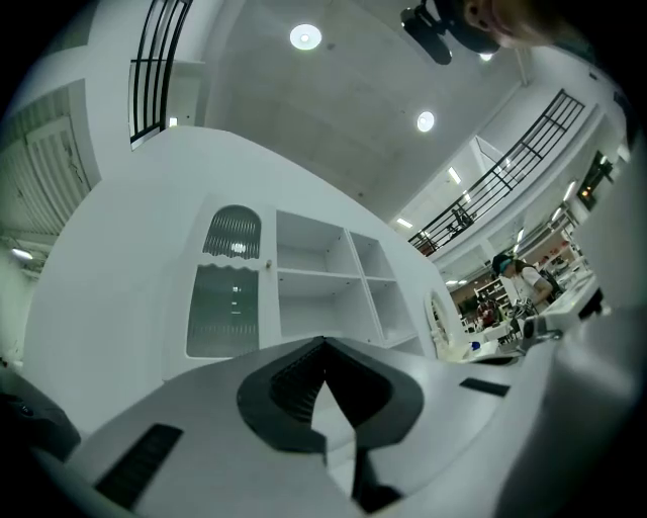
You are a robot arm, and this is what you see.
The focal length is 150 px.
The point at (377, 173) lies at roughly 4.57 metres from the camera.
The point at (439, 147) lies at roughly 3.34 metres from the camera.
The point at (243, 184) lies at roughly 1.04 metres from the camera.
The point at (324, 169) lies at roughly 4.42 metres from the camera.
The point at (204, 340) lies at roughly 0.29 metres from the camera.
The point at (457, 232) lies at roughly 3.68 metres from the camera.
